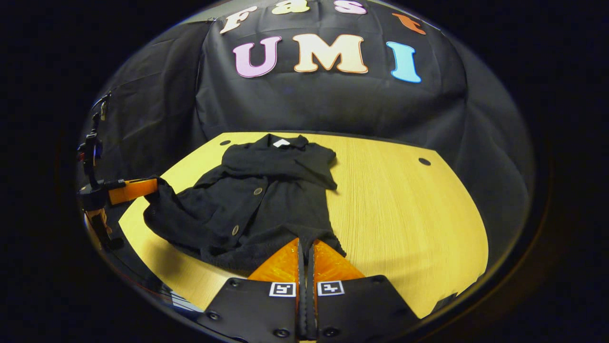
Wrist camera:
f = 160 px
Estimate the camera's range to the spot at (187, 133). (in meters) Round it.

Approximately 0.81m.

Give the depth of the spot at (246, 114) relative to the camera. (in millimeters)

Close to 769mm.

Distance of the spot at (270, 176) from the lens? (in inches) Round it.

About 14in.

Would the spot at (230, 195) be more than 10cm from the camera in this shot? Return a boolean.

True

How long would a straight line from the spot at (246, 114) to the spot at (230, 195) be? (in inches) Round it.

roughly 27in

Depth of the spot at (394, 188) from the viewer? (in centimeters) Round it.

The spot at (394, 188) sits about 33cm away.

